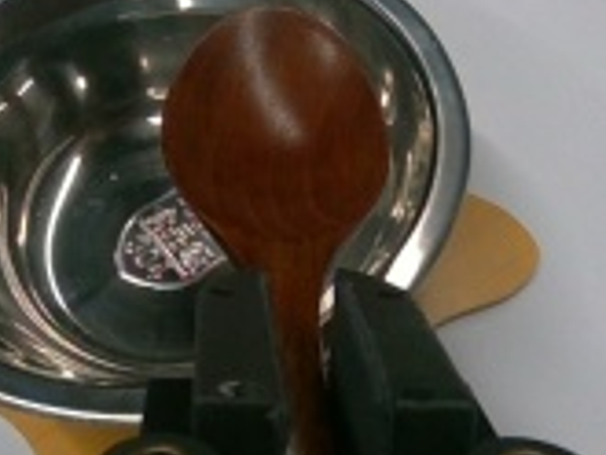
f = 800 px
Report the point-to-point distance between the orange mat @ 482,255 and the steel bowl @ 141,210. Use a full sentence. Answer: The real-world distance between the orange mat @ 482,255 and the steel bowl @ 141,210 is approximately 3.6 inches.
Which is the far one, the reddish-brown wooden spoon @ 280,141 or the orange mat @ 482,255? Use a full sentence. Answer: From the camera's viewpoint, the farther of the reddish-brown wooden spoon @ 280,141 and the orange mat @ 482,255 is the orange mat.
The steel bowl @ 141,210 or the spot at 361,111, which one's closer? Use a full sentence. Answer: Comparing how far the spot at 361,111 and the steel bowl @ 141,210 are from the camera, the nearer is the spot at 361,111.
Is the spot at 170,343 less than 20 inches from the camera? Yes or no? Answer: Yes.
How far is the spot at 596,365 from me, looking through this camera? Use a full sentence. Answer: Along the camera's viewing axis, the spot at 596,365 is 7.8 inches out.
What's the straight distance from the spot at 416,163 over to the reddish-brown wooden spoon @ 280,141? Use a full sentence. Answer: The spot at 416,163 and the reddish-brown wooden spoon @ 280,141 are 1.5 inches apart.
